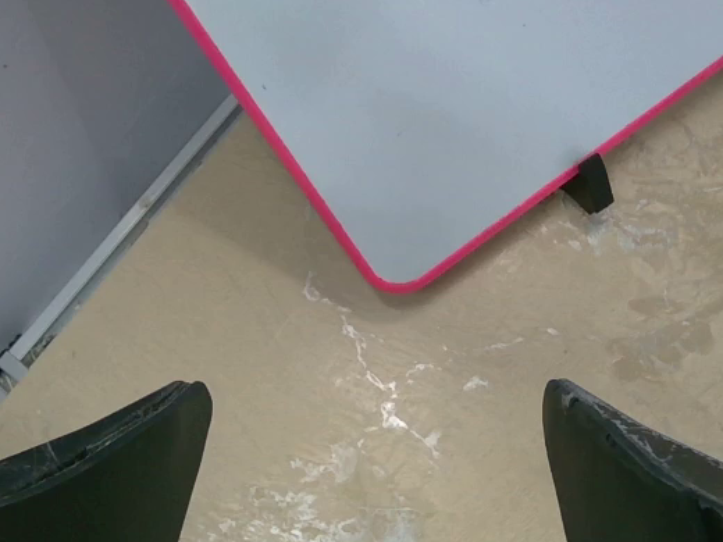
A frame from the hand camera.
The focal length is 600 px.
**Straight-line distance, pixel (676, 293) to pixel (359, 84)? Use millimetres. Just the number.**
205

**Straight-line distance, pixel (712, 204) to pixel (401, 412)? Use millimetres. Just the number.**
214

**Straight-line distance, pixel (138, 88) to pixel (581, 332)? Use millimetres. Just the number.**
301

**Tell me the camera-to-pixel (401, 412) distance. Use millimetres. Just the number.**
321

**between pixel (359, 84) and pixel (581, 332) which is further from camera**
pixel (581, 332)

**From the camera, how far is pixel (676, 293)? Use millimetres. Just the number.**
318

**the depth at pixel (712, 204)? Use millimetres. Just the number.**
330

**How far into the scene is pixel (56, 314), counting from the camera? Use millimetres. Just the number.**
391

